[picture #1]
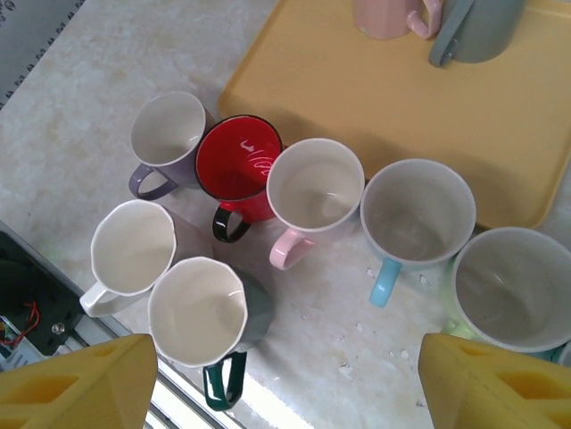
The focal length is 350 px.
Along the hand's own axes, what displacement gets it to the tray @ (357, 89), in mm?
To land the fingertips on the tray @ (357, 89), translate the gripper 86 millimeters to the right, 29 millimeters up and 370 millimeters forward.

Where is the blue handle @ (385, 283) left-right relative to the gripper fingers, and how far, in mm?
The off-center distance of the blue handle @ (385, 283) from the gripper centerline is 74 millimeters to the right.

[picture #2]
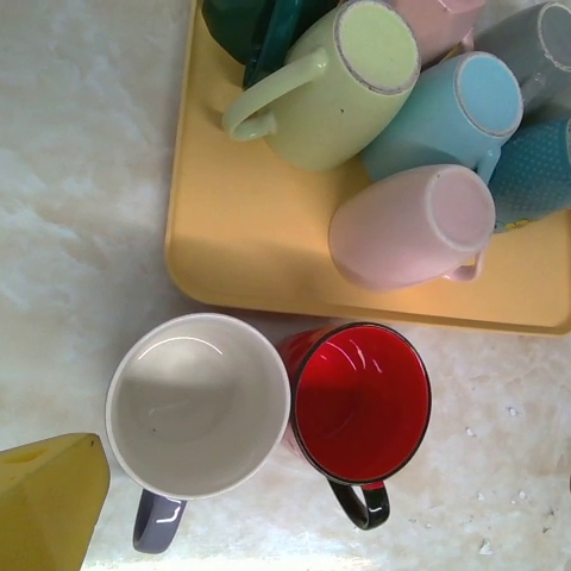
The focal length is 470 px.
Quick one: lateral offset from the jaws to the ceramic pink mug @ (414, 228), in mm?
The left/right displacement of the ceramic pink mug @ (414, 228) relative to the tool tip is 44 millimeters to the right.

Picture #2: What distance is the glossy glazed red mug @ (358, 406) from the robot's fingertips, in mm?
The glossy glazed red mug @ (358, 406) sits 242 millimeters from the gripper's fingertips.

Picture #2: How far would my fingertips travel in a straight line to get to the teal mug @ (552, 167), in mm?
The teal mug @ (552, 167) lies roughly 309 millimeters from the fingertips.

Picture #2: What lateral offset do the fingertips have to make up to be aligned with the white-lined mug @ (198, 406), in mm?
The off-center distance of the white-lined mug @ (198, 406) from the gripper centerline is 89 millimeters to the left.

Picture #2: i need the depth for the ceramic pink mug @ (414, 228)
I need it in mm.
The distance from the camera to the ceramic pink mug @ (414, 228) is 273 millimeters.

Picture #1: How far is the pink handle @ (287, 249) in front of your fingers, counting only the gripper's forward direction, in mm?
Moving straight along its axis, the tool tip reaches the level of the pink handle @ (287, 249) after 181 millimeters.

